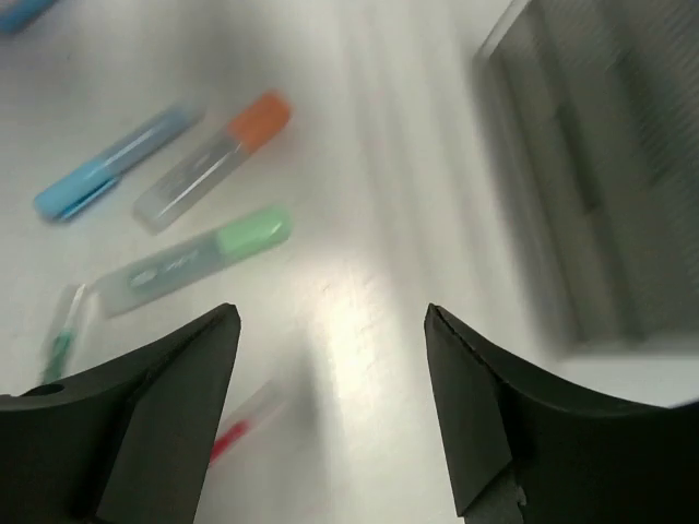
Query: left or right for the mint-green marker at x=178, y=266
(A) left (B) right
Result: (A)
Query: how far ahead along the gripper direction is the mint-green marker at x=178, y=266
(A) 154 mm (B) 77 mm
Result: (B)
